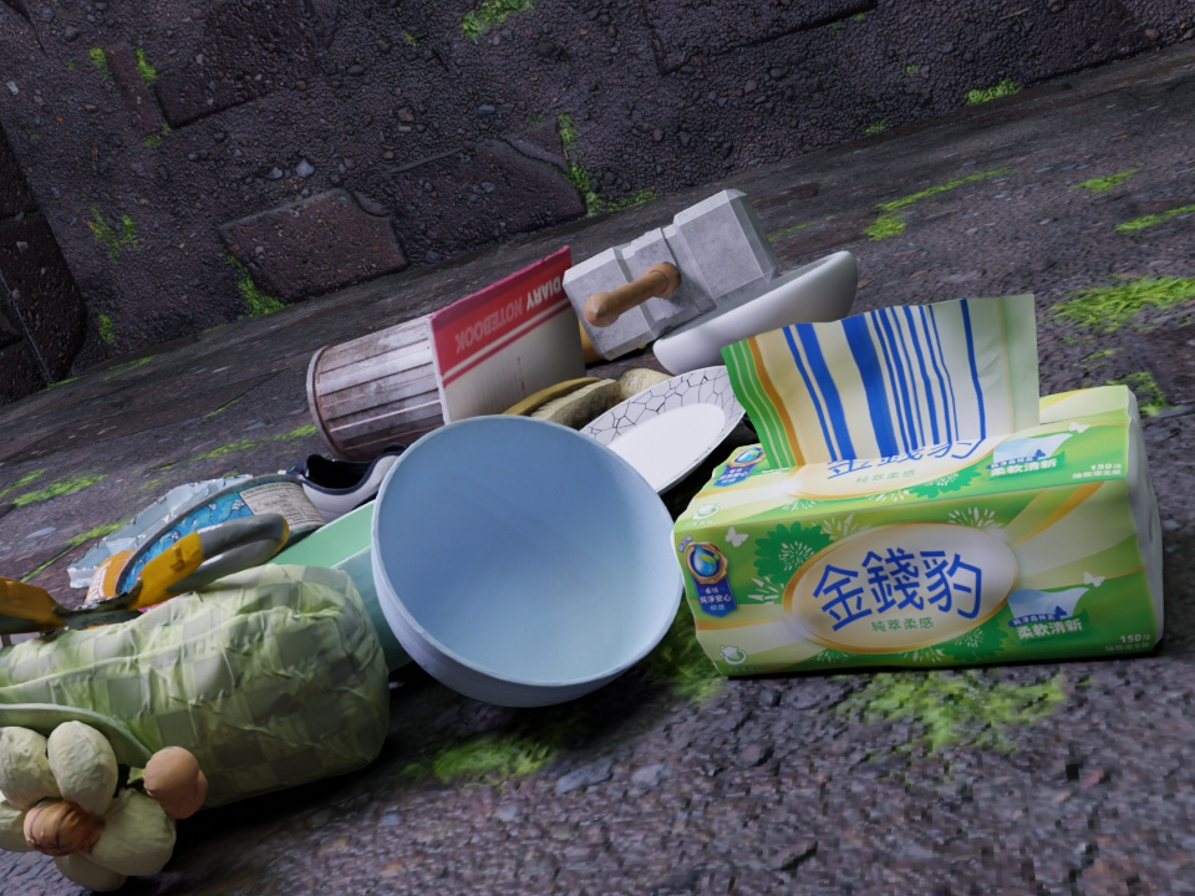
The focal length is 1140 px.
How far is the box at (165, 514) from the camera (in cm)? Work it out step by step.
Edges: (68, 586), (244, 474)
Actual size parallel to the image plane ≈ 18.9 cm
Size in the image = √((244 − 68)² + (586 − 474)²) = 209 px
Distance = focal length × actual size / size in the image = 1140 × 18.9 / 209 = 103.1 cm
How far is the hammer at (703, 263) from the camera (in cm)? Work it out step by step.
Edges: (577, 317), (759, 224)
Actual size parallel to the image plane ≈ 15.3 cm
Size in the image = √((759 − 577)² + (317 − 224)²) = 204 px
Distance = focal length × actual size / size in the image = 1140 × 15.3 / 204 = 85.5 cm
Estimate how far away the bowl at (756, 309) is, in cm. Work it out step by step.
Edges: (655, 358), (858, 274)
Actual size parallel to the image plane ≈ 17.8 cm
Size in the image = √((858 − 655)² + (358 − 274)²) = 220 px
Distance = focal length × actual size / size in the image = 1140 × 17.8 / 220 = 92.2 cm
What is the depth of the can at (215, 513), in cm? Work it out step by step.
Edges: (116, 579), (329, 519)
Actual size parallel to the image plane ≈ 13.9 cm
Size in the image = √((329 − 116)² + (579 − 519)²) = 221 px
Distance = focal length × actual size / size in the image = 1140 × 13.9 / 221 = 71.7 cm
